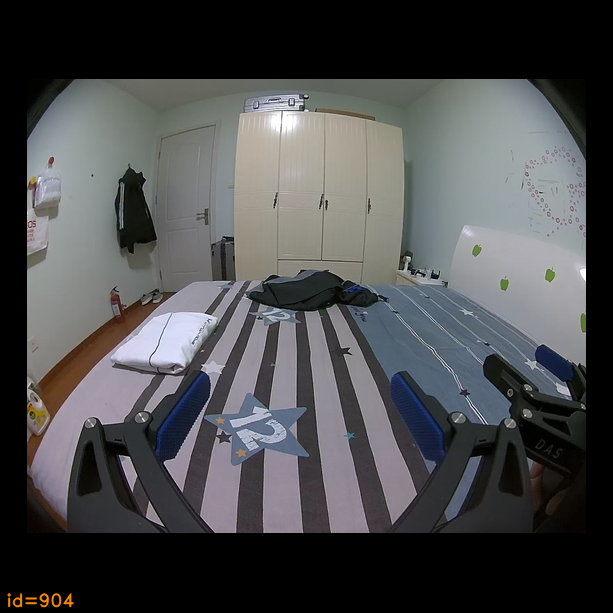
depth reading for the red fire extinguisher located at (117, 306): 1.54 m
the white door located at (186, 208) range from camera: 2.06 m
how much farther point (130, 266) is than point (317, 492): 1.55 m
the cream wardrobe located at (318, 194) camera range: 1.66 m
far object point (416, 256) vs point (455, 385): point (416, 256)
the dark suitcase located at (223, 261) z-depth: 1.93 m
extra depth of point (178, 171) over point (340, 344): 1.18 m
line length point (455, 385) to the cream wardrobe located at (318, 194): 1.71 m
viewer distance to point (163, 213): 2.04 m
